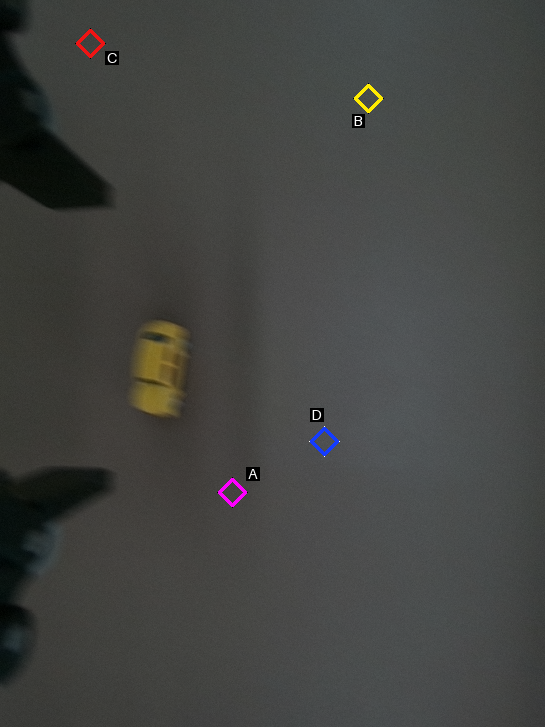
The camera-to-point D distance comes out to 0.490 m.
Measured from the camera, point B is 0.490 m away.
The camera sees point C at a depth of 0.539 m.
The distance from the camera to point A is 0.503 m.
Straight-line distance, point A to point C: 0.572 m.
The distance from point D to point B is 0.388 m.
